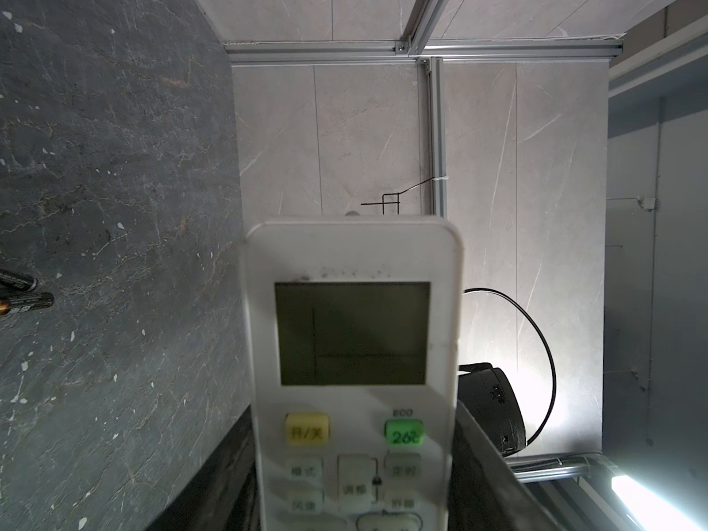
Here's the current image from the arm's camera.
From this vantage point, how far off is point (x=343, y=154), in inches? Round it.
Approximately 29 inches.
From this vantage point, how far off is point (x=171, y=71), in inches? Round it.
Approximately 15 inches.
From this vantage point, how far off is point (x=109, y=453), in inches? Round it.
Approximately 11 inches.
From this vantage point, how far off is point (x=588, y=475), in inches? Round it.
Approximately 33 inches.
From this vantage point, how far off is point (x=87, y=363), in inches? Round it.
Approximately 10 inches.
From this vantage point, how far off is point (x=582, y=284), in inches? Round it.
Approximately 32 inches.
